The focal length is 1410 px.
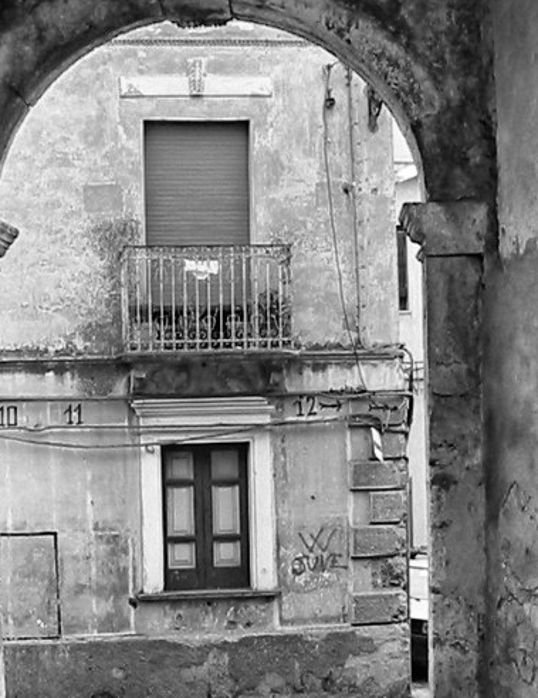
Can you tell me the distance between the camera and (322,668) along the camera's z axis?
43.2 ft

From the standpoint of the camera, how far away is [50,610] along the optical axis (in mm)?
12905

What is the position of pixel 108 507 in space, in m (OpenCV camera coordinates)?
(-1.49, 1.47, 13.05)

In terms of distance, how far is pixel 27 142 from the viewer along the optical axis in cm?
1320

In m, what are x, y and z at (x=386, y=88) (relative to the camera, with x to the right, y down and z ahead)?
(0.53, -1.17, 6.33)

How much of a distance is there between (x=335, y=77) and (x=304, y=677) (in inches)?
224

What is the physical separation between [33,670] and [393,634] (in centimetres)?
336

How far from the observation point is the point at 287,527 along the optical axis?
1324 centimetres

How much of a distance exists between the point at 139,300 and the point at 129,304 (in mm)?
101

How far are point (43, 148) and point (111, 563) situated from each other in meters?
3.96

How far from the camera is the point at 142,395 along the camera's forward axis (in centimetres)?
1300

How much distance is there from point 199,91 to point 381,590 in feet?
16.4

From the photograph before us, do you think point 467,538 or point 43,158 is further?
point 43,158

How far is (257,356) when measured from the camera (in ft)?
42.6

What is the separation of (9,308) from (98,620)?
9.90ft

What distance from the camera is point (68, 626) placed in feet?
42.4

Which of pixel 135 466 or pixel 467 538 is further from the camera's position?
pixel 135 466

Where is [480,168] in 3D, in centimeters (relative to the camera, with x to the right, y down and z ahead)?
(92, -79, 615)

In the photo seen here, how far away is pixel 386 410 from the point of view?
43.9ft

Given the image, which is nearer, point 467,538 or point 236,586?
point 467,538

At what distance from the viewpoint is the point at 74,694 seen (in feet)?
42.0
